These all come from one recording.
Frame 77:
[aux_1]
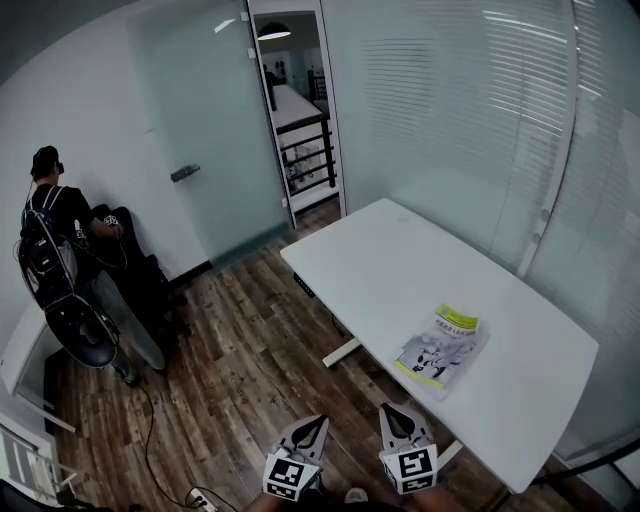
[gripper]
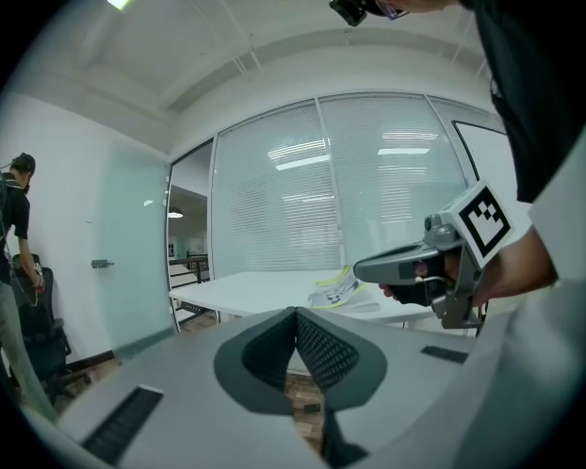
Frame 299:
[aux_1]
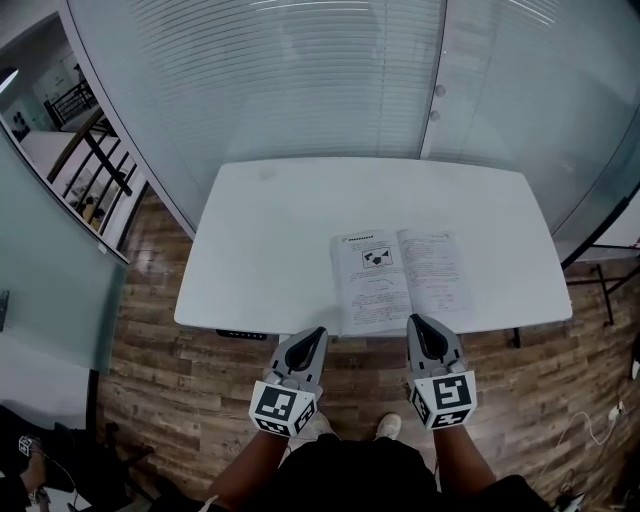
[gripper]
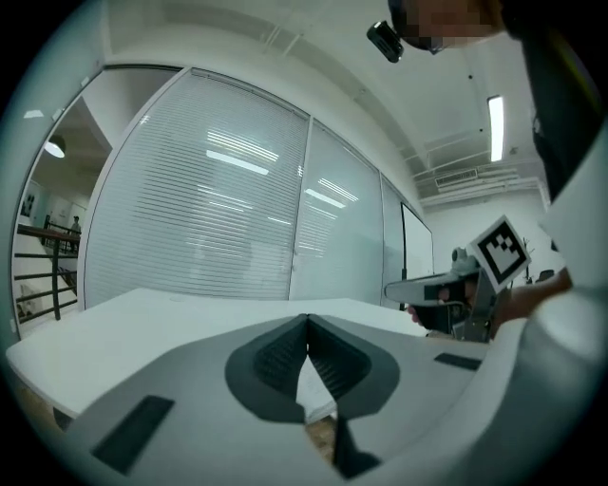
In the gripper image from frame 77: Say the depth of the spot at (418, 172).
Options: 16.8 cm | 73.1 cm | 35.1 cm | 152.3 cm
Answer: 73.1 cm
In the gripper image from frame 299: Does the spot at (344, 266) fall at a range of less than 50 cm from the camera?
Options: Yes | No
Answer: No
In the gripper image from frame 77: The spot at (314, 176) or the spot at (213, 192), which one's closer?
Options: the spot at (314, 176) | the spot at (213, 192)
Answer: the spot at (314, 176)
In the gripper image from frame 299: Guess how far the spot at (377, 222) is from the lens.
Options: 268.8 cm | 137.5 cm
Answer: 137.5 cm
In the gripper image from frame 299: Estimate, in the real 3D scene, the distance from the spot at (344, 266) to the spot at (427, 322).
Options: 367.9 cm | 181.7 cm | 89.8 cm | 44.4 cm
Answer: 89.8 cm
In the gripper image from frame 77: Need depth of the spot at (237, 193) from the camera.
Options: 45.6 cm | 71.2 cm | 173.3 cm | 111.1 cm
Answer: 111.1 cm
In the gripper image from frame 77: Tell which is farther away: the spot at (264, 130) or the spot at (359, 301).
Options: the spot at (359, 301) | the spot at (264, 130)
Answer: the spot at (264, 130)
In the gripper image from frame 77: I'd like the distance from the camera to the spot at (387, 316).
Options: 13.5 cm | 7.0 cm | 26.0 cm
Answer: 26.0 cm
